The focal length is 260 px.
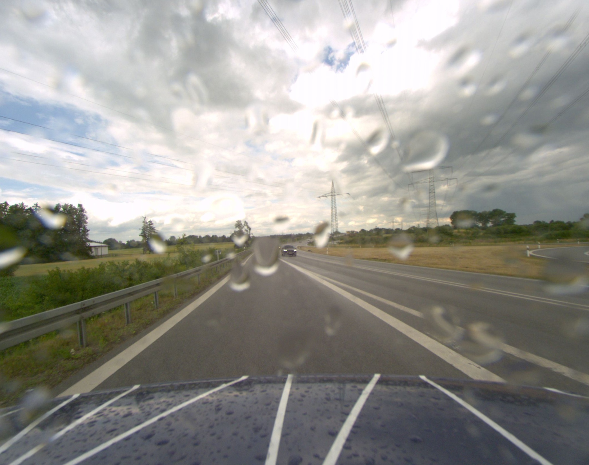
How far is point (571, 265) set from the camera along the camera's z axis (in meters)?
16.8

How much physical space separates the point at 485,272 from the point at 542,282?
4.33 m

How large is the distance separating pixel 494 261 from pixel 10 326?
28878 mm

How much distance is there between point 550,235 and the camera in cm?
7711

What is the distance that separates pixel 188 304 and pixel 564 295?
11.2 meters

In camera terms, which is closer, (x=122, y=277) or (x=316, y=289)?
(x=316, y=289)

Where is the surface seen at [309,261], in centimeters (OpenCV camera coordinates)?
(144, 278, 2491)

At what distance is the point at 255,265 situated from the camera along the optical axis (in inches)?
792

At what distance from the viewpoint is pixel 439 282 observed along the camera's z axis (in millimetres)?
10352

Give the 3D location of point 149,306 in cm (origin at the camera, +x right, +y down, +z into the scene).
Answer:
(-424, 216, 731)

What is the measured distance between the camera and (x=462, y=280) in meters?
11.0

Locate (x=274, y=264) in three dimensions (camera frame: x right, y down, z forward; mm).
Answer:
(-1646, 2631, 20876)

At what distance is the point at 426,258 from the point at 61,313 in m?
28.3

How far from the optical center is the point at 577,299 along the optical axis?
7224 mm

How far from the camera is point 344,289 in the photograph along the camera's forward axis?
8.71m

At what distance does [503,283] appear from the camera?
9775mm

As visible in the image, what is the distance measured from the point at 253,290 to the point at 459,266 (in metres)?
15.9

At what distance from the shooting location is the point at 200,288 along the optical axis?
10.3 meters

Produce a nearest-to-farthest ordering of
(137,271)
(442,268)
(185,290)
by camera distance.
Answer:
(185,290) → (137,271) → (442,268)

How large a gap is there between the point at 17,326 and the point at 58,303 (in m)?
1.10

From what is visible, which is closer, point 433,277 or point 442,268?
point 433,277

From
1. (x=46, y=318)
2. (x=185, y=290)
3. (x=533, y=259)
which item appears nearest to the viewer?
(x=46, y=318)

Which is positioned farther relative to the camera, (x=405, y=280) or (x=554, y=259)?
(x=554, y=259)
